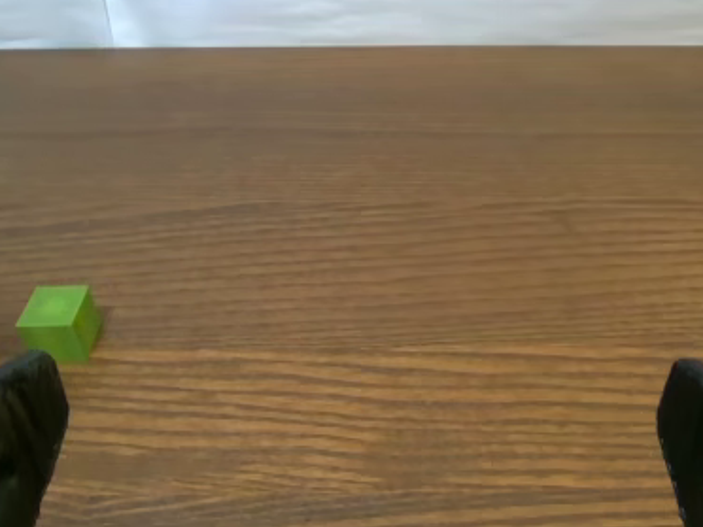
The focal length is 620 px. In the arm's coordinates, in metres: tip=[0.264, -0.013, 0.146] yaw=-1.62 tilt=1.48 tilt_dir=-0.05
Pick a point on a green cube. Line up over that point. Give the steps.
Green cube: pixel (59, 323)
Where the gripper would land: below the image
Offset right in the image ≈ -0.142 m
Offset up in the image ≈ 0.139 m
Image right, in the arm's axes = (cos(yaw), sin(yaw)) = (cos(-1.62), sin(-1.62)) = (-0.049, -0.999)
Image up, in the arm's axes = (-sin(yaw), cos(yaw)) = (0.999, -0.049)
Move = offset right * image right + offset up * image up = -0.142 * (-0.049, -0.999) + 0.139 * (0.999, -0.049) = (0.146, 0.135) m
New position = tip + move = (0.264, -0.013) + (0.146, 0.135) = (0.410, 0.122) m
Length of the move = sqrt(0.146^2 + 0.135^2) = 0.199 m
Lined up already (within 0.02 m)? 0.199 >= 0.02, so no
